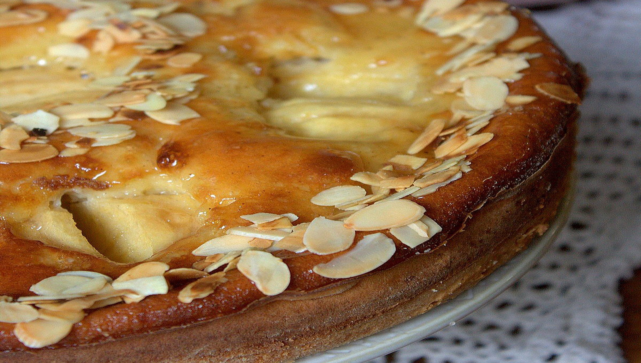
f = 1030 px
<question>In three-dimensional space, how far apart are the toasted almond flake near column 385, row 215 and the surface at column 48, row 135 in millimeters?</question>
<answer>approximately 102 millimeters</answer>
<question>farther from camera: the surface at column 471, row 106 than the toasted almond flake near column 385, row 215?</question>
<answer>yes</answer>
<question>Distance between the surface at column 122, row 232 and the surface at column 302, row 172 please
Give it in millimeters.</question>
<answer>approximately 51 millimeters</answer>
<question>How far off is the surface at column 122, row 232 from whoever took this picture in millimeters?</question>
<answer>approximately 277 millimeters</answer>
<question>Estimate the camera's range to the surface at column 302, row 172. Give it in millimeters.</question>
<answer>approximately 280 millimeters</answer>
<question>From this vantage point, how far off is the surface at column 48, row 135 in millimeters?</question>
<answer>approximately 292 millimeters</answer>
